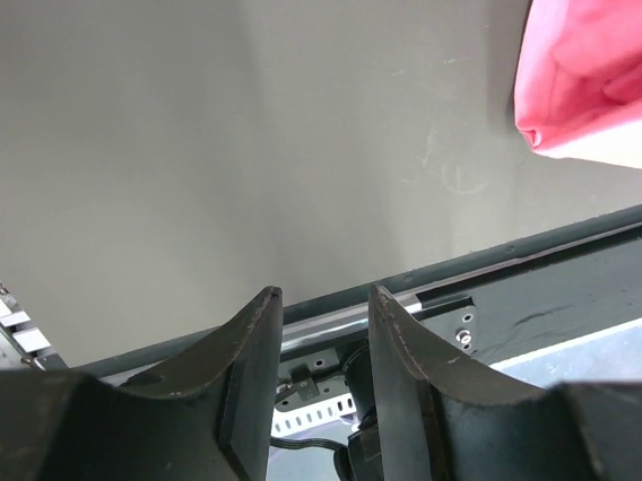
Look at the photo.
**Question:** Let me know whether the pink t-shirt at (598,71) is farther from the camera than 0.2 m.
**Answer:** yes

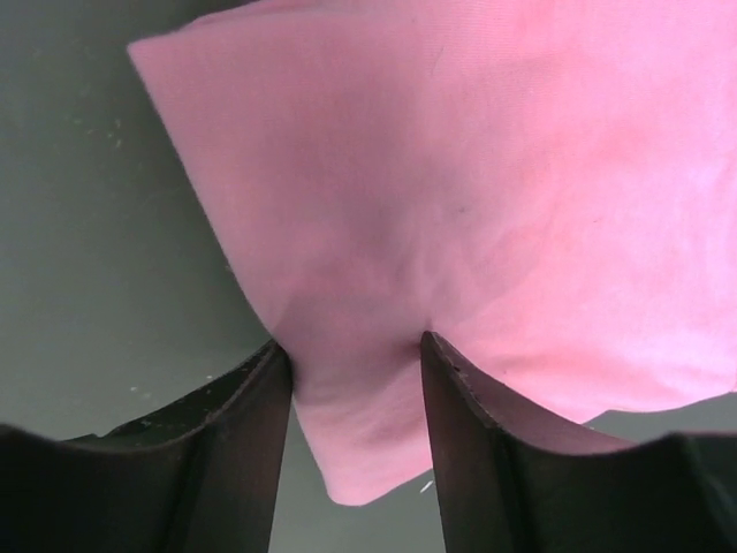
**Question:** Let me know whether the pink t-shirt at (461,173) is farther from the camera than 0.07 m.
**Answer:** yes

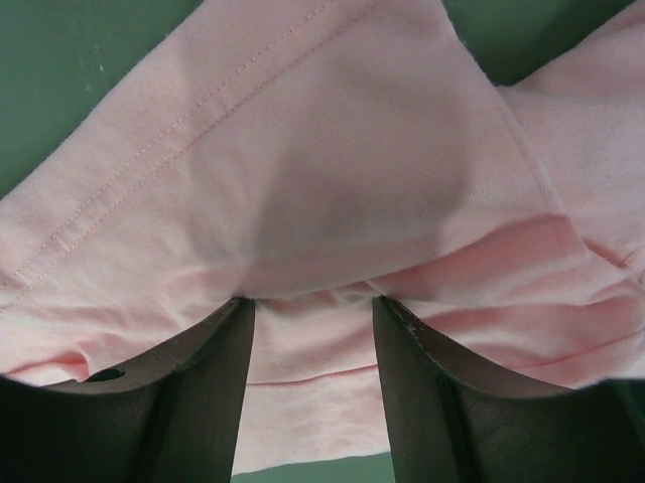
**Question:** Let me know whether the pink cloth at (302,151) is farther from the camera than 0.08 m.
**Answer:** yes

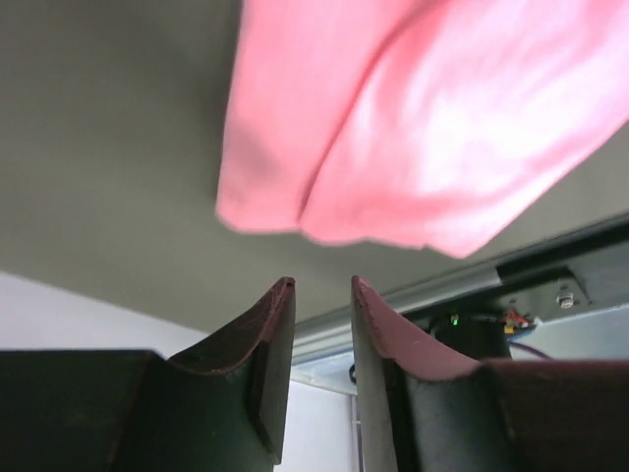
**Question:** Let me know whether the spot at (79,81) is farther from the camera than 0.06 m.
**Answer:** yes

